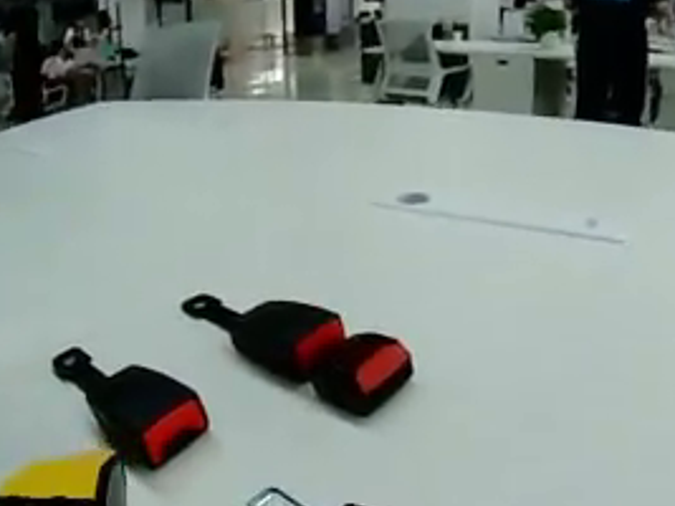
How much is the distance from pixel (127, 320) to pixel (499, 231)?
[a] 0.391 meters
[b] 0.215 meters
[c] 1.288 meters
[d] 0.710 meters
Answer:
[a] 0.391 meters
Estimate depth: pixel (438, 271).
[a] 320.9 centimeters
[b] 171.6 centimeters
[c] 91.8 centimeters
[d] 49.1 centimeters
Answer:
[d] 49.1 centimeters
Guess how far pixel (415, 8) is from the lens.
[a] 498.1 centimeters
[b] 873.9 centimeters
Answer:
[a] 498.1 centimeters
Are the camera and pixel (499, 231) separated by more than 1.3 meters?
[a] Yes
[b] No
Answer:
[b] No
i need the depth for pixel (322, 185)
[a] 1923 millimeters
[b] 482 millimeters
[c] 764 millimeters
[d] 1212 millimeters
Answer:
[c] 764 millimeters
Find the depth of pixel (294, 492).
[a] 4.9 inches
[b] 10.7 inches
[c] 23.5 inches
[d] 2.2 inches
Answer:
[b] 10.7 inches
